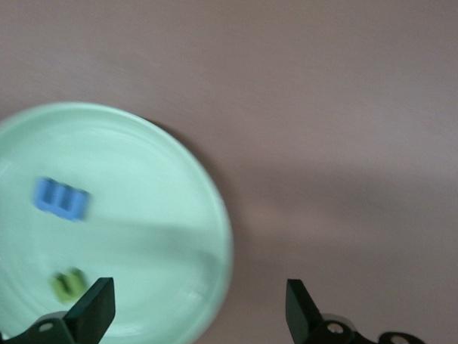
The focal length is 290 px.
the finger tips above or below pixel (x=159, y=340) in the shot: Above.
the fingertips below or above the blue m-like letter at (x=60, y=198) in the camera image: Below.
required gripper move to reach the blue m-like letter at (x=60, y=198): Left: 106 millimetres; up: 48 millimetres; forward: 54 millimetres.
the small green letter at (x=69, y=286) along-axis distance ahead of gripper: 64 millimetres.
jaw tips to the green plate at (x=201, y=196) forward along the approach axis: 47 millimetres.
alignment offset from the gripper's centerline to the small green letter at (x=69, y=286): Left: 108 millimetres; down: 24 millimetres.
